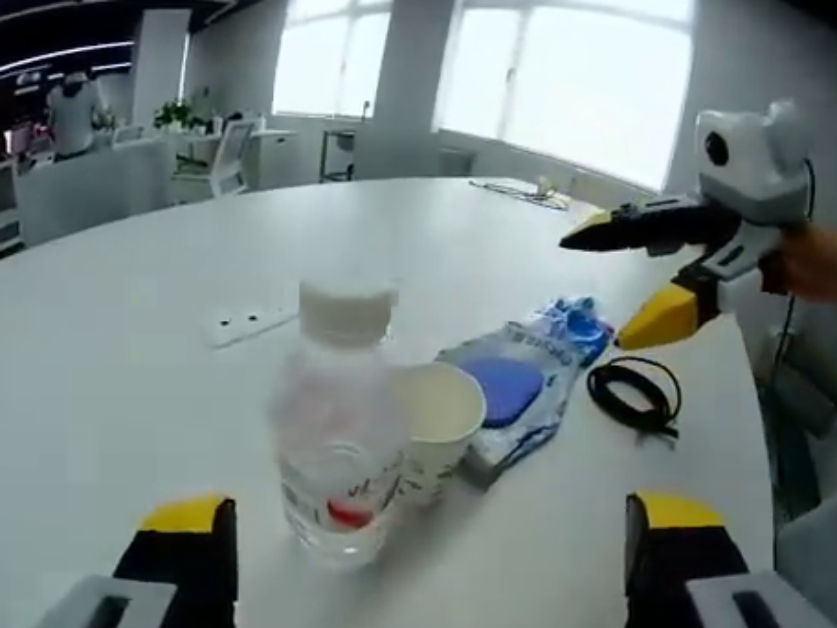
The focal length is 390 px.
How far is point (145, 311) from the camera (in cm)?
37.6
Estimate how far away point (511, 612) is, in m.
0.185
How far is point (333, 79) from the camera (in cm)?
315.2
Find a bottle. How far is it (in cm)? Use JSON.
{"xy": [340, 436], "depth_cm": 13.4}
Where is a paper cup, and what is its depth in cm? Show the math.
Position in the image: (439, 395)
Opposite edges: (438, 362), (442, 481)
Span in the image = sqrt((442 - 438)^2 + (481 - 362)^2) = 119 px
Actual span ≈ 7.7 cm
Distance from the camera = focal length * actual span / span in the image = 390 * 7.7 / 119 = 25.2 cm
